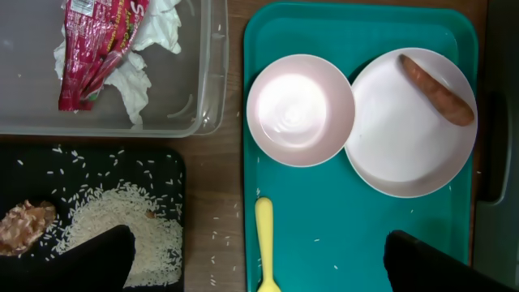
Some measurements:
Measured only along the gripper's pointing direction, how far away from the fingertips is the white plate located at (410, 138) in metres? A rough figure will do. 0.25 meters
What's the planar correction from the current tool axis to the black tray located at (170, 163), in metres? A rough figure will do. left by 0.11 meters, down by 0.08 meters
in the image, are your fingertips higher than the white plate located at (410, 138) no
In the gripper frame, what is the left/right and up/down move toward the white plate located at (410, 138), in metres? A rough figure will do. right by 0.20 meters, down by 0.07 meters
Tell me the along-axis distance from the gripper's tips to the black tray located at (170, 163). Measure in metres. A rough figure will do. 0.20 meters
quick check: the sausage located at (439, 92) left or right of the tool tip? right
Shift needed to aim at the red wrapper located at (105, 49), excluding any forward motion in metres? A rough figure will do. left by 0.15 meters, up by 0.05 meters
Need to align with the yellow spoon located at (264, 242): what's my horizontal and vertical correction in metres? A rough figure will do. right by 0.01 meters, down by 0.18 meters
